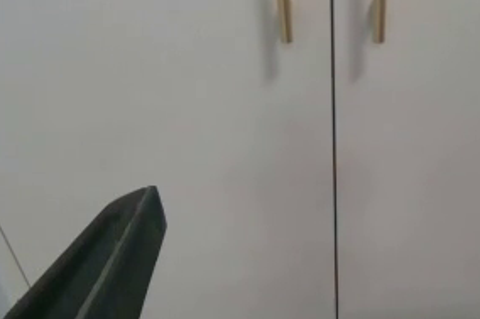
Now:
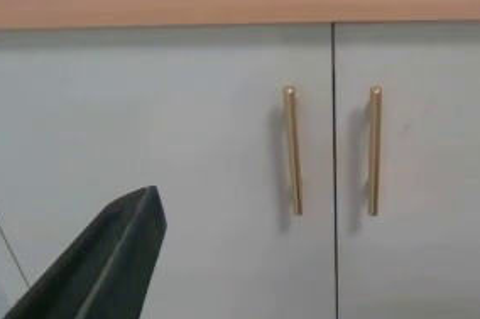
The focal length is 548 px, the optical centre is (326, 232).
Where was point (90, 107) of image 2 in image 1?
out of view
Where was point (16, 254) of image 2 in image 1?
out of view
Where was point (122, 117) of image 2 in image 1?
out of view
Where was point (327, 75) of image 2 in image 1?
out of view
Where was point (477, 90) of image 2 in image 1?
out of view
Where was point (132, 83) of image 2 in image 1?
out of view
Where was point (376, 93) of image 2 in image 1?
out of view
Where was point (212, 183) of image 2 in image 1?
[182, 6]
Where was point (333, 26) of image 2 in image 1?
out of view
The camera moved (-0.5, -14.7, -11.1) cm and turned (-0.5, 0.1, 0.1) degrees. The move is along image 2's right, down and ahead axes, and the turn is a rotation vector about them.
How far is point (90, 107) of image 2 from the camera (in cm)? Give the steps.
Same point in image 1: out of view, so can't triangulate
Depth ≈ 52.3 cm
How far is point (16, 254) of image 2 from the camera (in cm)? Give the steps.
Same point in image 1: out of view, so can't triangulate
Depth ≈ 64.3 cm
